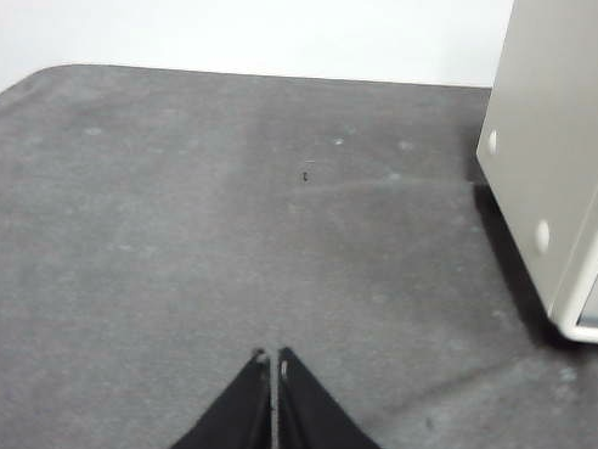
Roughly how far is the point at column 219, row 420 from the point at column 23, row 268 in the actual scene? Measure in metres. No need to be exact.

~0.30 m

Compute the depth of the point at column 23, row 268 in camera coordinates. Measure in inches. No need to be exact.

~13 in

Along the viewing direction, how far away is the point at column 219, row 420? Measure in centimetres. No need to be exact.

~9 cm

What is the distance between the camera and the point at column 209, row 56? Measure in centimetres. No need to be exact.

~69 cm

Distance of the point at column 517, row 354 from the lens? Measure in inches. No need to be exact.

~12 in

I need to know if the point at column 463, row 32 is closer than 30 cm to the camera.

no

